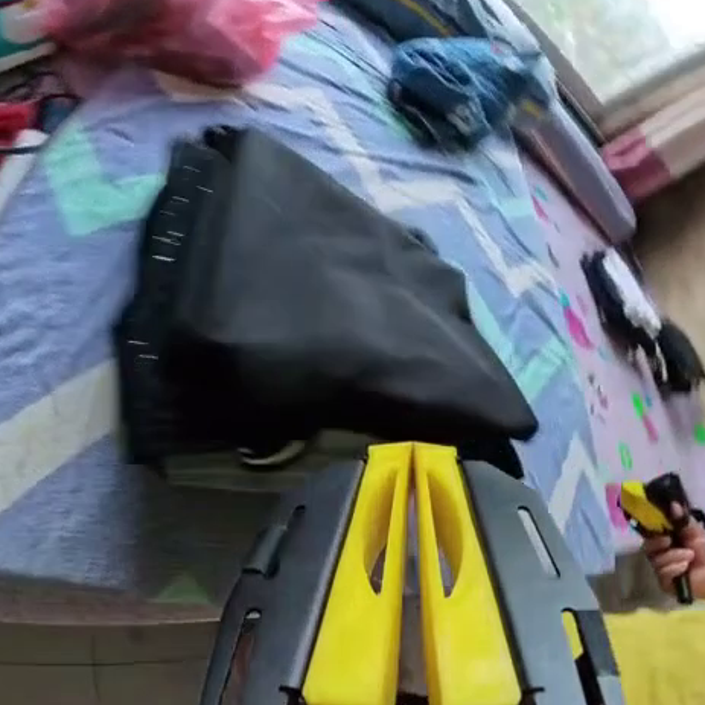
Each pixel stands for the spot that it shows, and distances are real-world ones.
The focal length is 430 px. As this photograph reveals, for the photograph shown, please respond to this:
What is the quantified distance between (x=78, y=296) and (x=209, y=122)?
0.267 meters

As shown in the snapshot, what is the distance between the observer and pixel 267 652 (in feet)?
0.200

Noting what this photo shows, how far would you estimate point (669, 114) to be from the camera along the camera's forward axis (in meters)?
1.449

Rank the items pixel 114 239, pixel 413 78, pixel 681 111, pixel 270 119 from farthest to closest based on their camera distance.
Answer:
pixel 681 111
pixel 413 78
pixel 270 119
pixel 114 239

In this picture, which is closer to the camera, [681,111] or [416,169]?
[416,169]

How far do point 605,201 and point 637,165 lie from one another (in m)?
0.311

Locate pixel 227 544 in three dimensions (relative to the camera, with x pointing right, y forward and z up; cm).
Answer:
(-8.0, 24.2, -11.2)

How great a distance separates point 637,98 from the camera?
63.09 inches

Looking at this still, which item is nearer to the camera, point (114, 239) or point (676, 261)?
point (114, 239)

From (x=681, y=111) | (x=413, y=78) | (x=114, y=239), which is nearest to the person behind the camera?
(x=114, y=239)

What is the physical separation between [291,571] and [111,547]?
0.187 metres

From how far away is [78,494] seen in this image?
0.210 m

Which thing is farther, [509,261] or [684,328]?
[684,328]

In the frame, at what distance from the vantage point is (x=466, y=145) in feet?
2.715

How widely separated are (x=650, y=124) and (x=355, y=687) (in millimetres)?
2248

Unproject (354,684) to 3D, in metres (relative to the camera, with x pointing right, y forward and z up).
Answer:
(-0.002, 0.055, -0.052)

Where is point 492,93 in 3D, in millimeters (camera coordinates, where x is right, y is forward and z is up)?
(266, 818, 566)

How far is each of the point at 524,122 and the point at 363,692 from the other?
4.536 ft

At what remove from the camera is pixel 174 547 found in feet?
0.733

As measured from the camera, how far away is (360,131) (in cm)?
60.3

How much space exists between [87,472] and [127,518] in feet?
0.114

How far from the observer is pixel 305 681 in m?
0.057

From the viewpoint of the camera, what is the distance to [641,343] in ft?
3.907
